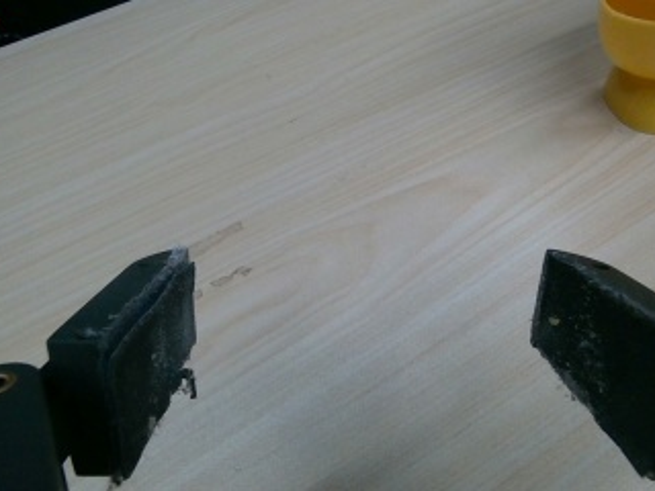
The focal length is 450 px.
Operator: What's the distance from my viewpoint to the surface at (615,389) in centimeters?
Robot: 8
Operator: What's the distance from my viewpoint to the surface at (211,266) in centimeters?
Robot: 21
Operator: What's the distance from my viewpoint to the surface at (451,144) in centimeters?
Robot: 23
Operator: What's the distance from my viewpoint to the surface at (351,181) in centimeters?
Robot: 23
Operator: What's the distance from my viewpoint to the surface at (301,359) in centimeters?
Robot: 18
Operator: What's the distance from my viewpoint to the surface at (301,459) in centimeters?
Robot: 16
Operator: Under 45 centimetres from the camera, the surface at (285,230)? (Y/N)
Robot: Y
